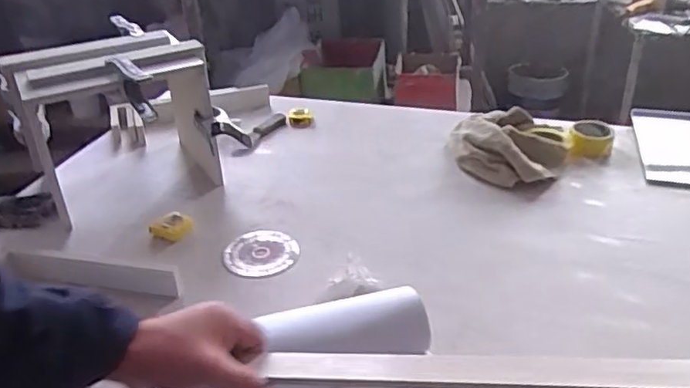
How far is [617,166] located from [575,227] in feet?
0.870

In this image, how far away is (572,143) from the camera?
1.272 metres

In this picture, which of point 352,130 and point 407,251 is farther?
point 352,130

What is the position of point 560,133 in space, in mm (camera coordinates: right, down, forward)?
(457, -128, 1307)

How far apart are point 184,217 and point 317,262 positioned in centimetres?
29.9

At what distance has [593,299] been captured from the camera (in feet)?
2.935

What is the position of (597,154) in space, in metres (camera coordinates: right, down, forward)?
(0.517, -0.080, 1.261)

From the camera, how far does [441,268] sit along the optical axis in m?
0.965

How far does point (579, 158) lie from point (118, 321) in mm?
1020

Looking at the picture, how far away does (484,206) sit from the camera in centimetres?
114.0

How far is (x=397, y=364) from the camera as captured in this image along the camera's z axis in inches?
19.33

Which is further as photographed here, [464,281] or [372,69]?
[372,69]

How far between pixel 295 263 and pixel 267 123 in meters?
0.645

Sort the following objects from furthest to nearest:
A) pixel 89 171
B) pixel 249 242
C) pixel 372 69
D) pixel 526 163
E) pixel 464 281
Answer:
pixel 372 69
pixel 89 171
pixel 526 163
pixel 249 242
pixel 464 281

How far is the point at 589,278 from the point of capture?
930mm

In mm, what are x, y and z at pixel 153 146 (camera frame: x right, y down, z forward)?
(-452, -113, 1454)

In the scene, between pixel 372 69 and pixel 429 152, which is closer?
pixel 429 152

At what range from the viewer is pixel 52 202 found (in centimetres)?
120.6

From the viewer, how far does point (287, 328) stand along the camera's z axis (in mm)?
782

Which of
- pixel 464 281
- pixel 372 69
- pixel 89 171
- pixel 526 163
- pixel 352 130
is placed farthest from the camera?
pixel 372 69

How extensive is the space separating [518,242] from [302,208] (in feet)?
1.318

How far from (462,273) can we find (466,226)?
13.1 centimetres

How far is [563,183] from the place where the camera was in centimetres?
118.8
